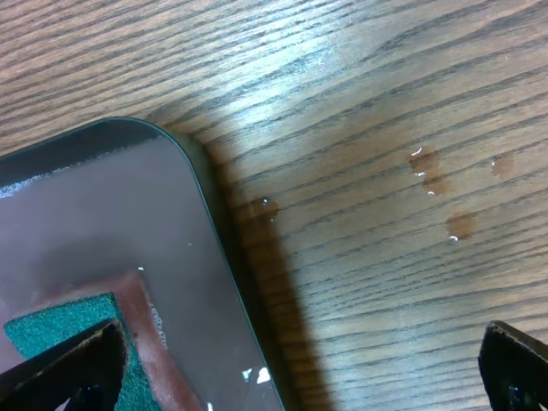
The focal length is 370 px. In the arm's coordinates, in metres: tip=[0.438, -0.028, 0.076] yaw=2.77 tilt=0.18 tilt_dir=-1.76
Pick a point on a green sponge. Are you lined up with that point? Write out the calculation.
Green sponge: pixel (49, 325)
Where the gripper would land: (308, 236)
Gap right in the image ~ -0.124 m
Gap up in the image ~ -0.044 m
Image right, in the arm's axes = (cos(yaw), sin(yaw)) = (cos(2.77), sin(2.77)) = (-0.932, 0.363)
Image up, in the arm's axes = (-sin(yaw), cos(yaw)) = (-0.363, -0.932)
Move = gap right * image right + gap up * image up = -0.124 * (-0.932, 0.363) + (-0.044) * (-0.363, -0.932) = (0.132, -0.004) m
New position = tip + move = (0.438, -0.028) + (0.132, -0.004) = (0.570, -0.032) m
Length of the move = sqrt(0.132**2 + (-0.004)**2) = 0.132 m
Lined up (within 0.02 m)? 0.132 >= 0.02, so no
